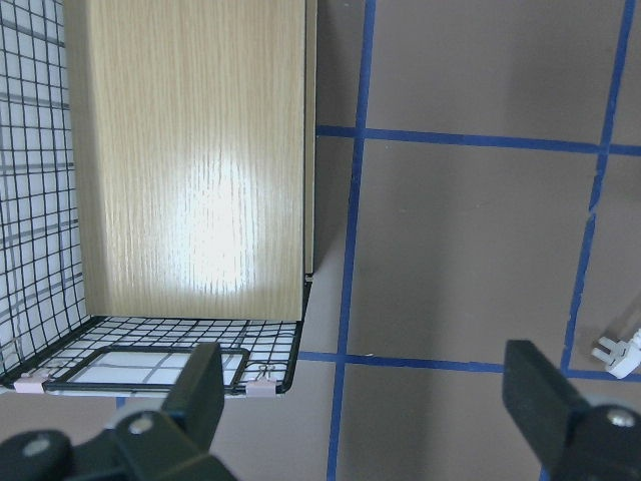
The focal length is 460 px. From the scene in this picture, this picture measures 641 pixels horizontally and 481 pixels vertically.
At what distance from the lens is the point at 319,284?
0.479 m

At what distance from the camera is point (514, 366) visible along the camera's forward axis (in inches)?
5.18

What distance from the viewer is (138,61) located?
39.1cm

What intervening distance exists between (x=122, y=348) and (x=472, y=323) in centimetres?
33.8

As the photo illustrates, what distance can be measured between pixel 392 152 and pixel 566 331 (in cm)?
25.9

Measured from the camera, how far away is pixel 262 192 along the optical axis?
1.360 feet

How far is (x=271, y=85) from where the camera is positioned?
0.402 m

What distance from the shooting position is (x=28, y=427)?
0.509 metres

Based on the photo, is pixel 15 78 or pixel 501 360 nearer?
pixel 15 78

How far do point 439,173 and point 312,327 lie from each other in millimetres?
204

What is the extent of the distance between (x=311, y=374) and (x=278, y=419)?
0.061m

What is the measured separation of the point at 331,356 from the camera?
0.490 m

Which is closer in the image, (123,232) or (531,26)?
(123,232)

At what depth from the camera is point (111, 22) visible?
38.8 centimetres

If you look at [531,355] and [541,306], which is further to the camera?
[541,306]

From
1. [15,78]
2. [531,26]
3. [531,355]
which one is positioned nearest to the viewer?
[531,355]

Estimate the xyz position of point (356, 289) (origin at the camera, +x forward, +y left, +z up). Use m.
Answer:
(0.481, -0.034, -0.048)

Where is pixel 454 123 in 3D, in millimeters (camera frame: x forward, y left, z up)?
(463, -131, 118)

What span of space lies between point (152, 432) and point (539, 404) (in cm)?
9.1

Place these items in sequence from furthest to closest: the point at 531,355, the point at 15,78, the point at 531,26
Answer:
the point at 531,26 > the point at 15,78 > the point at 531,355

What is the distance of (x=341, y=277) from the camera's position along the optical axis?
479 millimetres

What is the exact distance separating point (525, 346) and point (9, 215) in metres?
0.390

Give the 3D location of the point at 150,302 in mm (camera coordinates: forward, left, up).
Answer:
(426, 158, -55)
